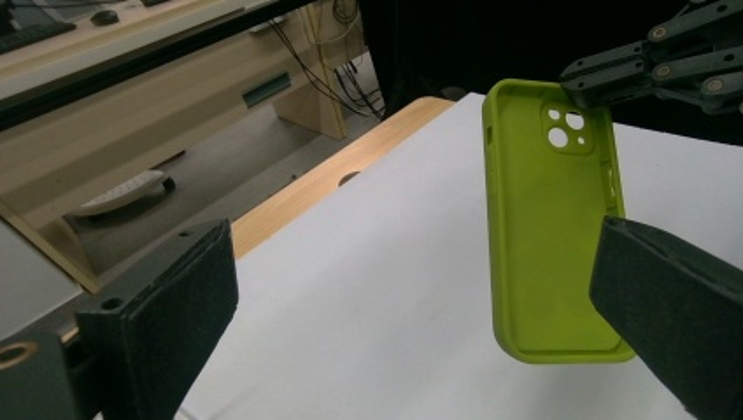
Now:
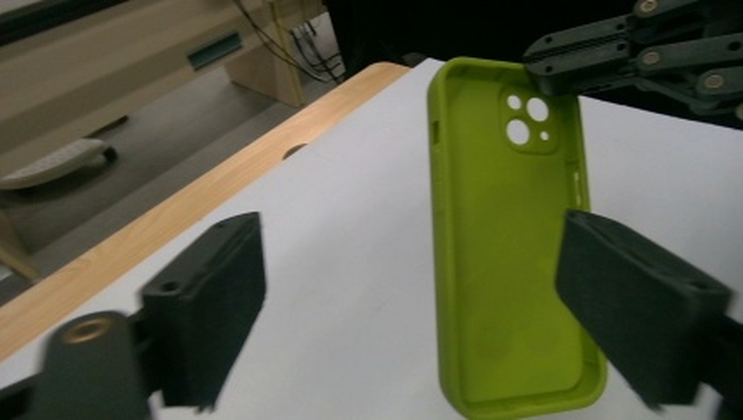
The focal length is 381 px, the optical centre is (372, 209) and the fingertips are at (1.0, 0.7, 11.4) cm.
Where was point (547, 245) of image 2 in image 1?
[586, 228]
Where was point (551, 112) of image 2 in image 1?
[586, 122]
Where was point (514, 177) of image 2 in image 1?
[555, 172]
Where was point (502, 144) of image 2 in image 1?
[544, 146]
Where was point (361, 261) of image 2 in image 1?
[415, 274]
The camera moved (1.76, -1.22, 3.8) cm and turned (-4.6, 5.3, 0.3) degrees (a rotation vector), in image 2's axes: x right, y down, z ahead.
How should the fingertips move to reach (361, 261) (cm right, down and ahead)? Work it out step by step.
Match in image 1: (415, 274)
Lens distortion: small
With the camera's turn undone = (415, 274) rotated by (4.6, -5.3, -0.3) degrees = (380, 242)
Shift in x = 380 - 361 = 19 px
Pixels from centre = 380 - 372 = 8 px
Depth = (focal length * move right - pixels from centre * move ahead) / shift = (381 * 1.76 - 8 * 3.8) / 19 = (670.56 - 30.4) / 19 = 640.16 / 19 = 33.7 cm
Right of the camera = (x - centre x) * depth / focal length = (361 - 372) * 33.7 / 381 = -1.0 cm
Down from the camera = (y - centre y) * depth / focal length = (261 - 209) * 33.7 / 381 = 4.6 cm
From the fingertips = (right, down, depth) - fingertips = (-1.0, 4.6, 33.7) - (1.0, 0.7, 11.4) = (-2.0, 3.9, 22.3) cm
Between the fingers? no
